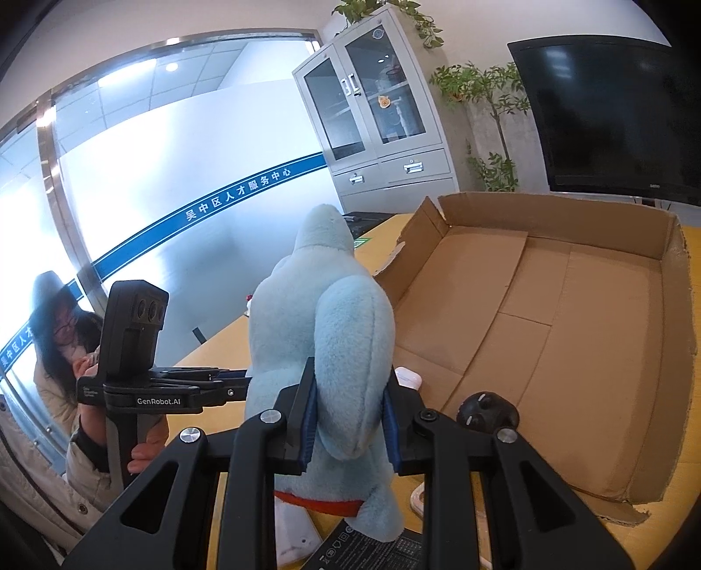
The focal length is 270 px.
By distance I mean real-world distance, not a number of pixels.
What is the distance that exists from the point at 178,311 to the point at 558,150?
205.3cm

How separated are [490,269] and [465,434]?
0.375 metres

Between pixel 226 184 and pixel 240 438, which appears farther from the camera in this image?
pixel 226 184

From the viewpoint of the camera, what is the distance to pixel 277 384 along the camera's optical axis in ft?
0.405

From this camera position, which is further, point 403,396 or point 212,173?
point 212,173

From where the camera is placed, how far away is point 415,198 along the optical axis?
4.256ft

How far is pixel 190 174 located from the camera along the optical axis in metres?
1.142

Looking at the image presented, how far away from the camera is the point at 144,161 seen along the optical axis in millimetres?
966

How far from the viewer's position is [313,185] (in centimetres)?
162.4

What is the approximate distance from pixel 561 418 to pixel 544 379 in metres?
0.054

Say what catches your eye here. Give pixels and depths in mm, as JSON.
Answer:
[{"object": "open cardboard box", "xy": [570, 333], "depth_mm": 248}]

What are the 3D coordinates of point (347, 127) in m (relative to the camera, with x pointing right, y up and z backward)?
(0.007, 0.940, -1.373)

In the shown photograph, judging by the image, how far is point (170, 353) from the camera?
1.279 m

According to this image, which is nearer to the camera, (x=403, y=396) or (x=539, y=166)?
(x=403, y=396)

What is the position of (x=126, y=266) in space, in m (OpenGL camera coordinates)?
(-1.081, 0.112, -1.002)

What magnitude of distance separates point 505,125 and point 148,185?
183.8 cm

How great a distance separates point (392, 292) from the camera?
17.94 inches

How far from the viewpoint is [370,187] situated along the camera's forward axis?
1476 mm
